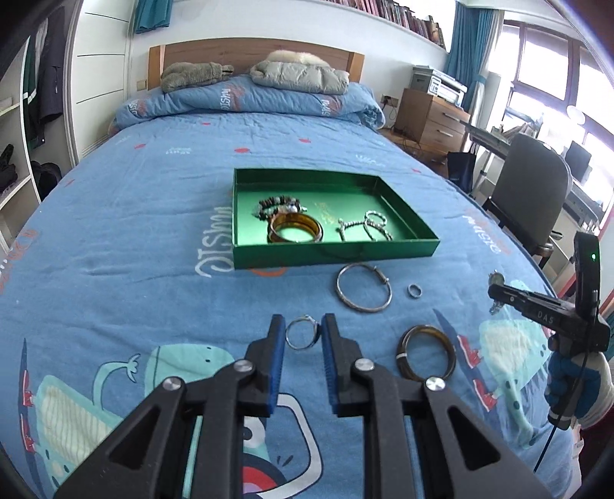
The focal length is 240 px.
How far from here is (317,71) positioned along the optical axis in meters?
1.012

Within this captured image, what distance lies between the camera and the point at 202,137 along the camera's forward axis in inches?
25.41

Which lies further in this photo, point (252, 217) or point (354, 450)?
point (252, 217)

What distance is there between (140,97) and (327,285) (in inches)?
55.16

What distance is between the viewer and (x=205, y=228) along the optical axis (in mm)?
309

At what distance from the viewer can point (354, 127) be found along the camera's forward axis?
113.8 centimetres

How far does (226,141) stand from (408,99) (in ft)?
5.685

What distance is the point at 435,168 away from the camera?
1.675m

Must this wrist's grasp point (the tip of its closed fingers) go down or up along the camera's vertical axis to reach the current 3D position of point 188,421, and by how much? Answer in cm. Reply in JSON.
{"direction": "down", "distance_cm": 2.3}

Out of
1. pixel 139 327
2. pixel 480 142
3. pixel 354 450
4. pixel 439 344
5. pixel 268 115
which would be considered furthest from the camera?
pixel 480 142

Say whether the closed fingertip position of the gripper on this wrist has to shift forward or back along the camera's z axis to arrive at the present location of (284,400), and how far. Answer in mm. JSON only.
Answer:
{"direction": "forward", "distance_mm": 45}

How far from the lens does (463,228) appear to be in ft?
1.472

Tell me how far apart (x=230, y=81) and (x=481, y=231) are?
1341mm

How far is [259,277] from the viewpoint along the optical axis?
0.263m

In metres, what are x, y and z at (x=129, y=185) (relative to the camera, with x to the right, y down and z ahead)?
(-0.377, -0.158, 0.387)

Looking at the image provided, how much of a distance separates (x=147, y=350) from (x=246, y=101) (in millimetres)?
1222

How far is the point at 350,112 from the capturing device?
46.44 inches

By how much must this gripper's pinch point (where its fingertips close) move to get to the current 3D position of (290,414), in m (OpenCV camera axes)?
(-0.011, 0.097, 0.038)

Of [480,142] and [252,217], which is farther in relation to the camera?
[480,142]

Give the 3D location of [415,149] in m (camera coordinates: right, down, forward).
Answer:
(0.855, -0.836, 1.519)

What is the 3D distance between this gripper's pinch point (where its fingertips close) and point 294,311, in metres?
0.111

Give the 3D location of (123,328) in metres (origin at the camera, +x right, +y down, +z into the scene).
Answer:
(-0.189, 0.073, 0.186)

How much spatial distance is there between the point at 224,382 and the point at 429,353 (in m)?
0.232

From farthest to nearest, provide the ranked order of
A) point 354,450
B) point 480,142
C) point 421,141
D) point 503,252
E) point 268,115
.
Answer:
point 421,141
point 480,142
point 268,115
point 503,252
point 354,450

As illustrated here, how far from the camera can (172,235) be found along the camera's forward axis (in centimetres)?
29.2

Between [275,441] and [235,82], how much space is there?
1.428 m

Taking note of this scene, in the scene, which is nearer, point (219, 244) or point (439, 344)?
point (439, 344)
